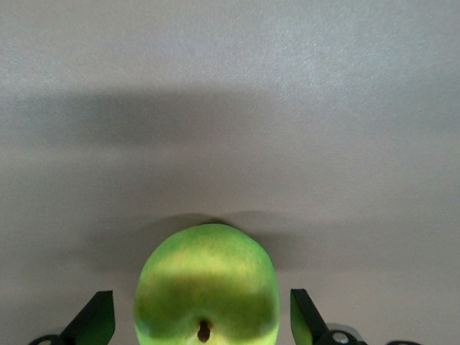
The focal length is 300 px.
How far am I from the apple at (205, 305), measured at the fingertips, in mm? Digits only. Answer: 29
